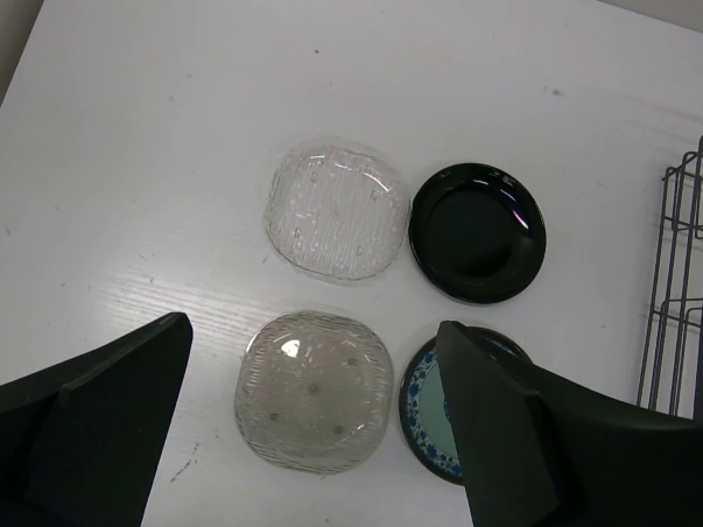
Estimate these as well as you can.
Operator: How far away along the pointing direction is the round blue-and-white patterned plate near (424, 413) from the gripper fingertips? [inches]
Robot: Something like 3.9 inches.
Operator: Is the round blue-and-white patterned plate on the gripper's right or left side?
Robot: Right, no doubt.
